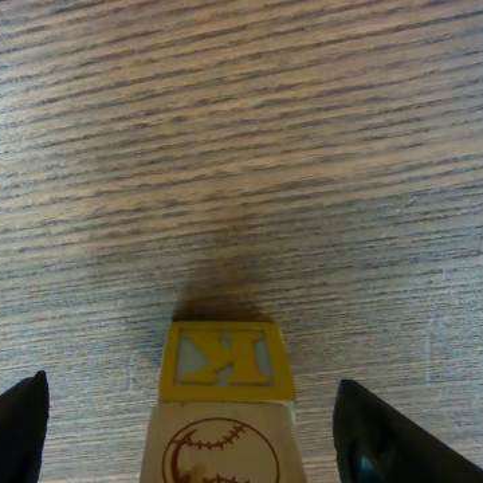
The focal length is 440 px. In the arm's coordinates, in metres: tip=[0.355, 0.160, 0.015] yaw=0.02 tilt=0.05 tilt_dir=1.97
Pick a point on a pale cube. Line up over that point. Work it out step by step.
Pale cube: pixel (226, 401)
Spot straight below the gripper: (189, 400)
Offset right in the picture ≈ 0.008 m
Offset up in the picture ≈ 0.005 m
Picture right, in the arm's axes = (cos(yaw), sin(yaw)) = (cos(0.02), sin(0.02)) = (1.000, 0.020)
Picture up, in the arm's axes = (-sin(yaw), cos(yaw)) = (-0.020, 1.000)
Move = offset right · picture right + offset up · picture up = 0.008 · (1.000, 0.020) + 0.005 · (-0.020, 1.000) = (0.008, 0.005) m
Goal = tip + move = (0.355, 0.160) + (0.008, 0.005) = (0.363, 0.165) m
Distance to move = √(0.008² + 0.005²) = 0.009 m
Lined up already (within 0.02 m)? 0.009 < 0.02, so yes
